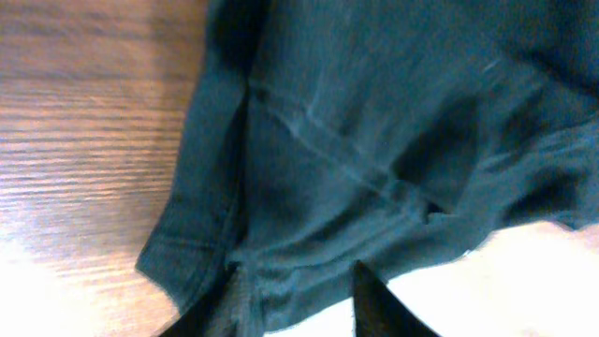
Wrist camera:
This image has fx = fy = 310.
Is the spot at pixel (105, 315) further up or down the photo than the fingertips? down
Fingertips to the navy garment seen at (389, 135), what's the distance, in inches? ~2.6 inches
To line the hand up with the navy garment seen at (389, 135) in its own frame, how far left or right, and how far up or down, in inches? right: 1.5 inches, then up: 1.2 inches
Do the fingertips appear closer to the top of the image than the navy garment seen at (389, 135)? no
